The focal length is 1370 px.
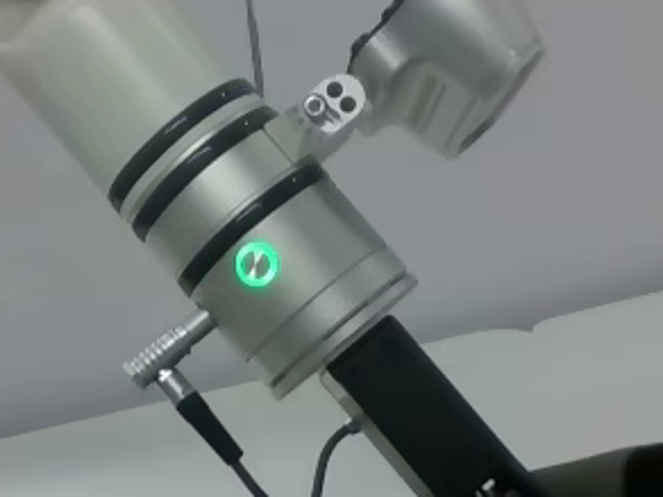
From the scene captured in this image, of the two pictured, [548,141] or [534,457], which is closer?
[534,457]

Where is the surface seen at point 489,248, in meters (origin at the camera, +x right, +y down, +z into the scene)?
(0.109, 0.000, 0.973)

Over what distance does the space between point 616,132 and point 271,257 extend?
583 millimetres

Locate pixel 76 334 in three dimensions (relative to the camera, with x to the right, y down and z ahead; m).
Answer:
(-0.166, 0.056, 0.883)

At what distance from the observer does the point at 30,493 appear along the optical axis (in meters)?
0.76

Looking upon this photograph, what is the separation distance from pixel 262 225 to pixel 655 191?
2.003ft

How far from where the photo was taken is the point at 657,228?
1016 mm

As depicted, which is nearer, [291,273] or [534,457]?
[291,273]

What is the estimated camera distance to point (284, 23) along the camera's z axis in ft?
2.90

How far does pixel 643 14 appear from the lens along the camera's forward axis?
0.97 meters

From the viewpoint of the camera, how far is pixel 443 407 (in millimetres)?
462

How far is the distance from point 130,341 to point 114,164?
448mm

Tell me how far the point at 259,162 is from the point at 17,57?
0.09 m

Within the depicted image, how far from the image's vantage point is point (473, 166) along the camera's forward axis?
3.128ft

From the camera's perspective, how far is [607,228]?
39.43 inches

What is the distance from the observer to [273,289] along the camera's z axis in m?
0.45

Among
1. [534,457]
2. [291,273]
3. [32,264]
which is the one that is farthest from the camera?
[32,264]

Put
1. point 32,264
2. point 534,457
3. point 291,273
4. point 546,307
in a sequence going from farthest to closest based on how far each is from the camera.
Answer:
point 546,307 > point 32,264 > point 534,457 > point 291,273

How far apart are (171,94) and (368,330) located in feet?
0.34

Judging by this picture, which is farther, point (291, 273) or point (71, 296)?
point (71, 296)

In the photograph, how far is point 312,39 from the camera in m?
0.89

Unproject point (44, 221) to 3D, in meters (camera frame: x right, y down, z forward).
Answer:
(-0.181, -0.018, 0.859)

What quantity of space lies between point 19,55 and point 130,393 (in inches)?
18.39
